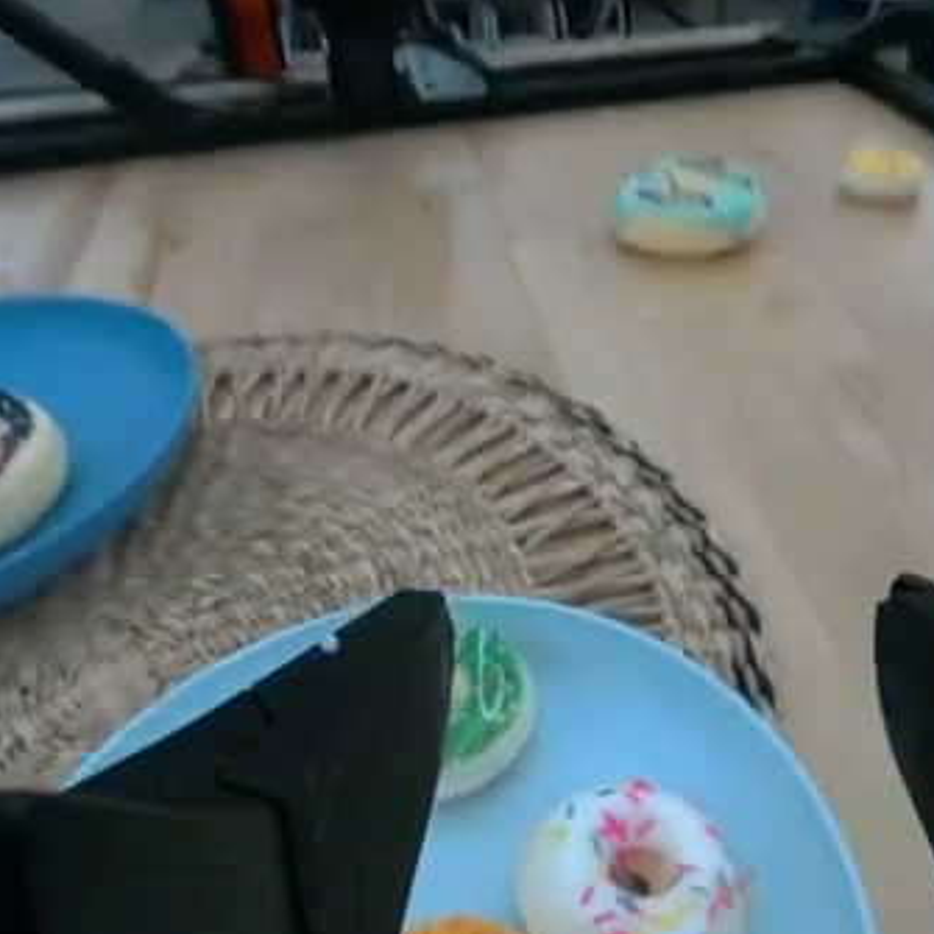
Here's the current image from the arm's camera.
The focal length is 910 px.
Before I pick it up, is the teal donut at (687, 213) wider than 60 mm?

yes

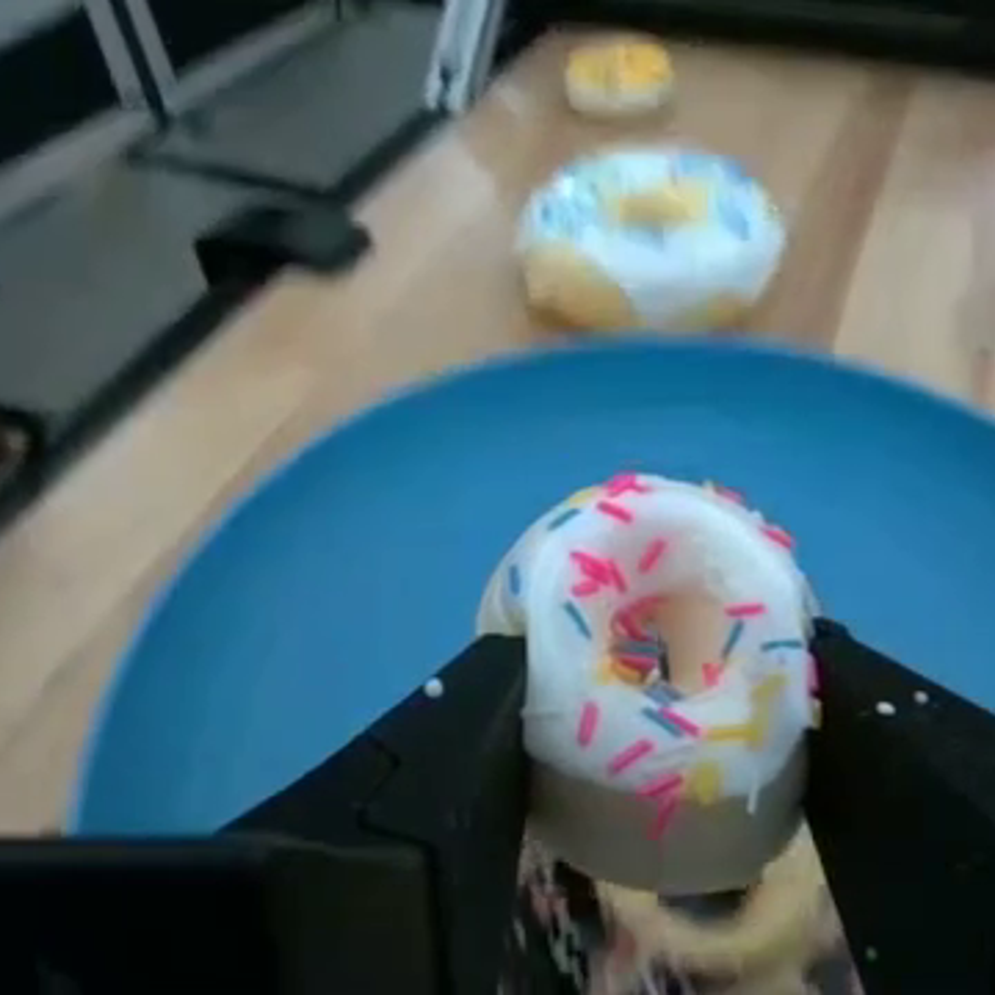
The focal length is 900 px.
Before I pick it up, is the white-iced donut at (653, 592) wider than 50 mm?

no

